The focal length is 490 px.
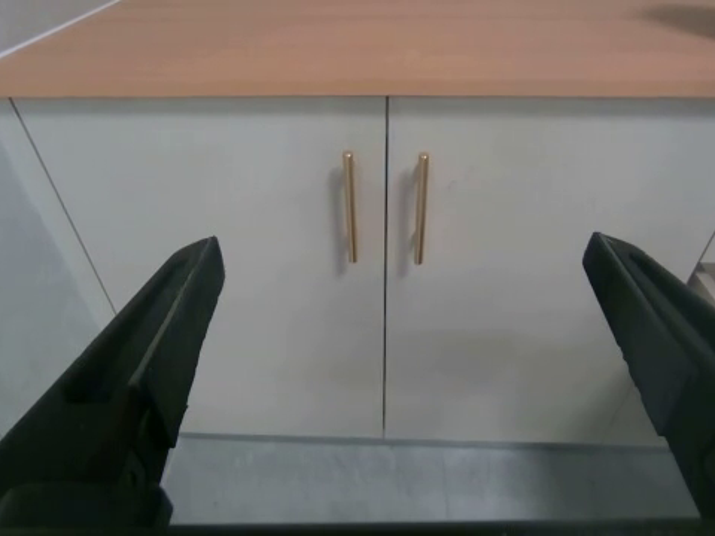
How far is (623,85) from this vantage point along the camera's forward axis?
427mm

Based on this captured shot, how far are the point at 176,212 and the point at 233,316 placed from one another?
0.565ft

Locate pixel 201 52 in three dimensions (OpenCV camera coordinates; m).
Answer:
(-0.165, -0.228, 0.519)

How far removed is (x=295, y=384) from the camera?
764mm

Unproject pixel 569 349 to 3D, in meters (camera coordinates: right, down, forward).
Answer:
(0.300, 0.115, 0.674)

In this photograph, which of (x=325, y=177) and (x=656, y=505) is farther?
(x=656, y=505)

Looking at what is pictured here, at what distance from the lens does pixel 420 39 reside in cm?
55.6

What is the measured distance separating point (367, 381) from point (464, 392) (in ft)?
0.506

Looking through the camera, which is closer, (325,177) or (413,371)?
(325,177)

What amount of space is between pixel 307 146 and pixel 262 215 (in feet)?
0.338

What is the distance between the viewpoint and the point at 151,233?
57.9 cm

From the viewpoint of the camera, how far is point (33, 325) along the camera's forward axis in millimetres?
574

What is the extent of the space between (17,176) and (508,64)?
533mm

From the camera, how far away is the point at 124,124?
0.489 metres

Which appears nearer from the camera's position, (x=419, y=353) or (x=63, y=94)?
(x=63, y=94)

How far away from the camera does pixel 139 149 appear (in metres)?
0.507

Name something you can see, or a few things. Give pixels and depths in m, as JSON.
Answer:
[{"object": "cabinet doors", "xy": [395, 253], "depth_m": 0.580}]

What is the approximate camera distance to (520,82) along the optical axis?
1.416 ft
